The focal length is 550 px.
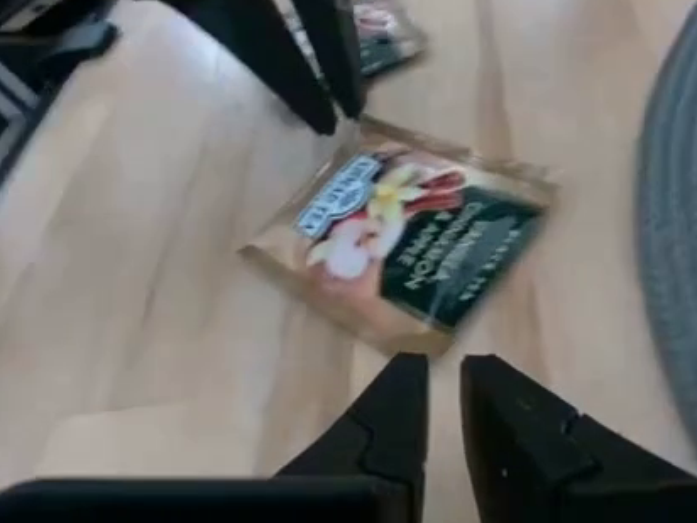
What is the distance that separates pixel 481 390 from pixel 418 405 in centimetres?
1.3

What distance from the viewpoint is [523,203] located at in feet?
0.499

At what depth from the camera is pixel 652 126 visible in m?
0.151

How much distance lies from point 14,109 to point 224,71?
241.3 cm

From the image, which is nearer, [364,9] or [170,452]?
[170,452]

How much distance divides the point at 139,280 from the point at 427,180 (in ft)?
0.337

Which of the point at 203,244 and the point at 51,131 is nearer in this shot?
the point at 203,244

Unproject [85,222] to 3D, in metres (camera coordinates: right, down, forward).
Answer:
(-0.103, -0.015, 0.228)

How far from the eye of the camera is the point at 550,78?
179 millimetres

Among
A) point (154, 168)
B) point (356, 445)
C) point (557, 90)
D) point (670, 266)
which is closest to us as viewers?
point (356, 445)

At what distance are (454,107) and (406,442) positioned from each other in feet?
0.474

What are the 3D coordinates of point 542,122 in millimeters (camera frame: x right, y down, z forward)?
(60, -43, 168)

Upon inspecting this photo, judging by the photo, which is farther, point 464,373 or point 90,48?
point 90,48

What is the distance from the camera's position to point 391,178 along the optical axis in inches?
7.02

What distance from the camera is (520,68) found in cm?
18.8

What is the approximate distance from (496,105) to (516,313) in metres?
0.080

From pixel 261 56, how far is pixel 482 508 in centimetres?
13.7

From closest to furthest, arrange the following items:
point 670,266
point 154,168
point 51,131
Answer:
point 670,266, point 154,168, point 51,131

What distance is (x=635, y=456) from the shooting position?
0.062 metres

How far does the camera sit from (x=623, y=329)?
0.121 m

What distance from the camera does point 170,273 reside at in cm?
19.0

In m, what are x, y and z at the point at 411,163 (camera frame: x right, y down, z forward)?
(0.021, -0.032, 0.179)

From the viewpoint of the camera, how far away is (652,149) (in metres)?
0.146
